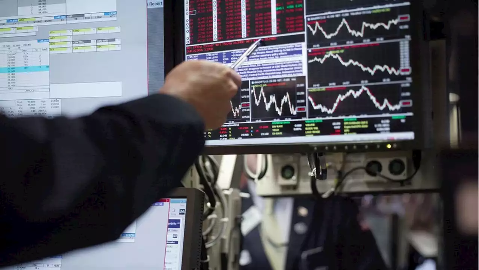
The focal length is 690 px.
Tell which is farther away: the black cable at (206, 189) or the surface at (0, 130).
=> black cable at (206, 189)
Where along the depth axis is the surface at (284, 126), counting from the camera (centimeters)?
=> 107
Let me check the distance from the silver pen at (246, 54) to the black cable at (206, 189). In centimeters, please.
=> 26
